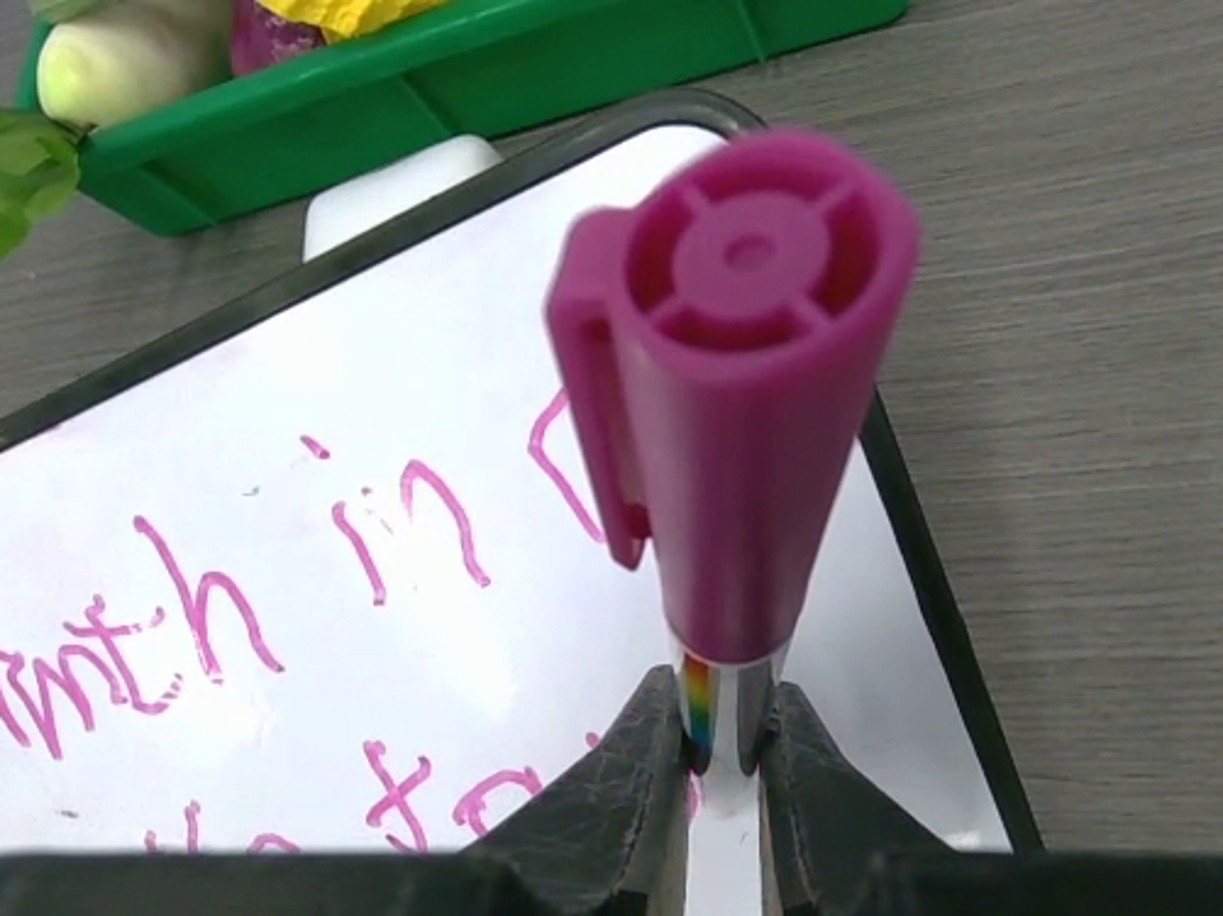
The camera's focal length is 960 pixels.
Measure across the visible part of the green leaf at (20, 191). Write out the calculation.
Actual size ≈ 4.8 cm
Edges: (20, 113), (20, 243)
Apparent size = 243 - 113 = 130 px
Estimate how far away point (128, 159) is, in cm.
35.8
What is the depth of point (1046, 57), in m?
0.296
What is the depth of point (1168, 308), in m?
0.262
